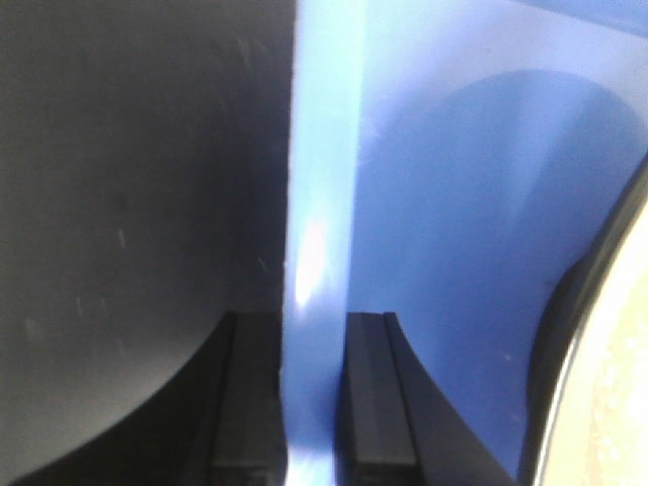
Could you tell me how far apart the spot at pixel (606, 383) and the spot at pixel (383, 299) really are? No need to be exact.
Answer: 0.07m
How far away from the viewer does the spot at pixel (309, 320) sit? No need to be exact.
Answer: 0.08m
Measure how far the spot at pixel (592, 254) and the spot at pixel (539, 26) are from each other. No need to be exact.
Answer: 0.10m
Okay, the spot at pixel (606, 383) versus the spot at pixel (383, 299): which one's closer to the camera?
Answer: the spot at pixel (606, 383)
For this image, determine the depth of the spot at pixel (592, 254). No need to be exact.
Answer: 0.10m
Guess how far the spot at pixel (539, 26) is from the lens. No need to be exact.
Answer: 0.17m
